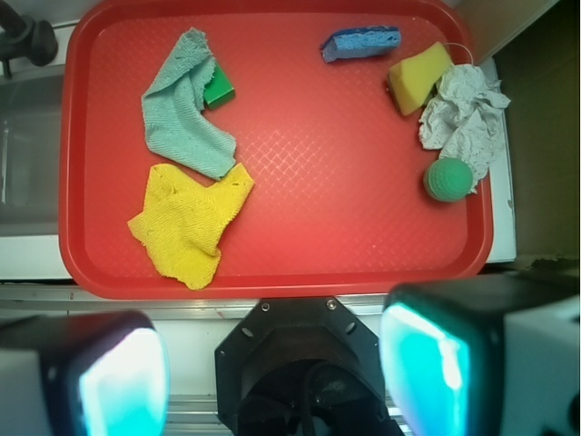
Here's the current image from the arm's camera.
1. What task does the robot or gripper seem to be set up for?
It seems to be set up to pick up or sort the small items below it, though it isn't holding anything yet.
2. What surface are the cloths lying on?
They are lying on a red plastic tray with rounded corners.
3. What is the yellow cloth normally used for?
Wiping and cleaning surfaces
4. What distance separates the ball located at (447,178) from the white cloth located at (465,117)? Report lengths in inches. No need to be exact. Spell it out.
Three inches.
